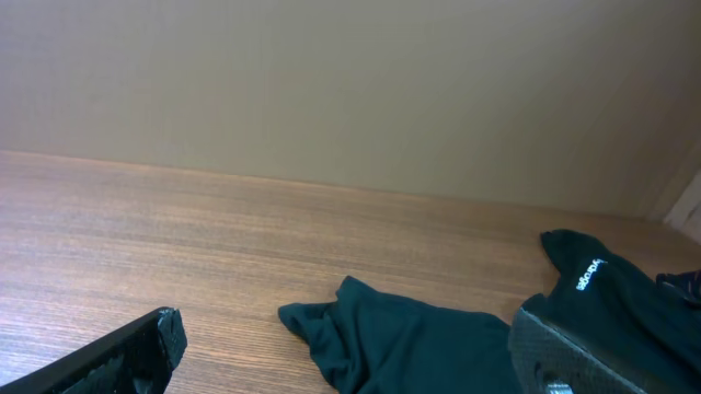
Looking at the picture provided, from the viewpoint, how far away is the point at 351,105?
57.3 cm

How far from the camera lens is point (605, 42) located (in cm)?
50.7

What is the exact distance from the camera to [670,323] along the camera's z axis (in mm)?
354

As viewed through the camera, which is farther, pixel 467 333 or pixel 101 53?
pixel 101 53

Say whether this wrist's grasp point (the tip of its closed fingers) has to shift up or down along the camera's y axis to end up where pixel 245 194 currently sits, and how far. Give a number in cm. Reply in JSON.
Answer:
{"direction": "up", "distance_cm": 3.7}

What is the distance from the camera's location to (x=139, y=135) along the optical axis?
2.026ft

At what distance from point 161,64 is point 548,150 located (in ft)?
2.11

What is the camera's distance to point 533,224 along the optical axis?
0.58 metres

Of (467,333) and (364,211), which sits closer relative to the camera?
(467,333)

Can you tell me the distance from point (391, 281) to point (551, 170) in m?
0.38

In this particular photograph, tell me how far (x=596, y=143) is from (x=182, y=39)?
2.231ft

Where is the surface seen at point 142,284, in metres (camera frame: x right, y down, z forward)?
(-0.215, 0.093, 0.371)

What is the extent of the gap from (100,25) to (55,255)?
1.182 ft

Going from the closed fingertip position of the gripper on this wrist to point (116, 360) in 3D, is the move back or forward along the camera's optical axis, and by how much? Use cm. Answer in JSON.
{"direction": "back", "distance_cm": 2.6}

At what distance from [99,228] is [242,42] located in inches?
12.99

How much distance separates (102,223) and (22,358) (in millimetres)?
212

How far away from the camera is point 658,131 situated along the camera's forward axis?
563 millimetres

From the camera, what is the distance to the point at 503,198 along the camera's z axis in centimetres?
63.2

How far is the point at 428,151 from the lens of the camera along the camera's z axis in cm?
60.1

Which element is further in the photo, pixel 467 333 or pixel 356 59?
pixel 356 59

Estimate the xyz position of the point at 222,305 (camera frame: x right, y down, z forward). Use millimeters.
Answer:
(-125, 110, 355)

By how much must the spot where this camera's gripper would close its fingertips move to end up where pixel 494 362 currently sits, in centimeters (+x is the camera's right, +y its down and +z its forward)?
(12.8, 11.1, 21.2)

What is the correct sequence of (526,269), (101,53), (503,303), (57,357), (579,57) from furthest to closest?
(101,53) → (579,57) → (526,269) → (503,303) → (57,357)

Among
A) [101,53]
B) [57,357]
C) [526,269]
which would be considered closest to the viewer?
[57,357]

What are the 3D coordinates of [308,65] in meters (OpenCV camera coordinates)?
(-0.060, -0.202, 0.548)

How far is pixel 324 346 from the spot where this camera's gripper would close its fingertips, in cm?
23.6

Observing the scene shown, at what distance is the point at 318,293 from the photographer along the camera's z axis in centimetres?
38.3
